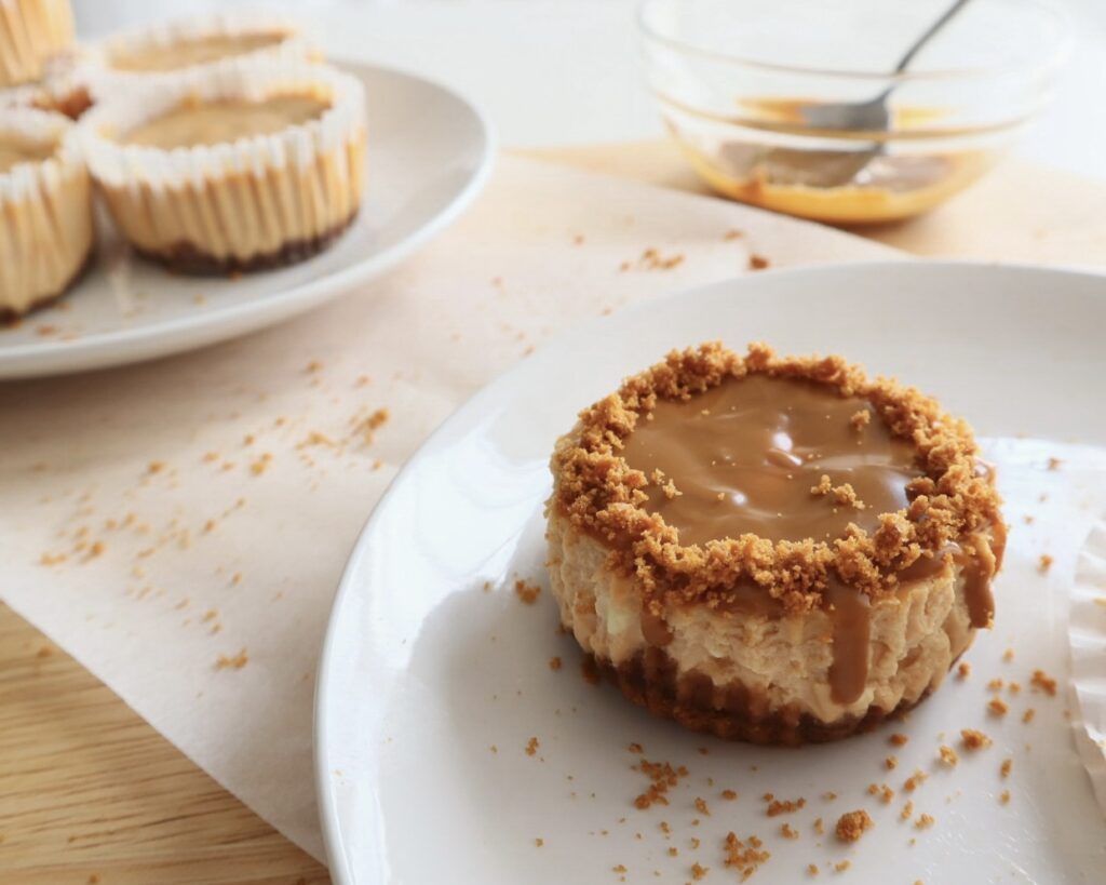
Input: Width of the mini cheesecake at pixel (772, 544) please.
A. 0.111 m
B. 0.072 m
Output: B
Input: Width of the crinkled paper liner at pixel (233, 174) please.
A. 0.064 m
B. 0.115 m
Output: A
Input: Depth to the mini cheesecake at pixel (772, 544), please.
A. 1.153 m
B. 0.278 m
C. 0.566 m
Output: B
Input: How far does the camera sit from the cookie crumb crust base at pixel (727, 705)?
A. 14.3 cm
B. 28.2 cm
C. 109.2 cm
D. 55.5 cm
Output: B
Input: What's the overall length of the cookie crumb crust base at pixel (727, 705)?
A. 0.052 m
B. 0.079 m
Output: A
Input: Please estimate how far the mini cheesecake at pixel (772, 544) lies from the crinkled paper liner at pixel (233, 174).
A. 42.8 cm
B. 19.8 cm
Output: B
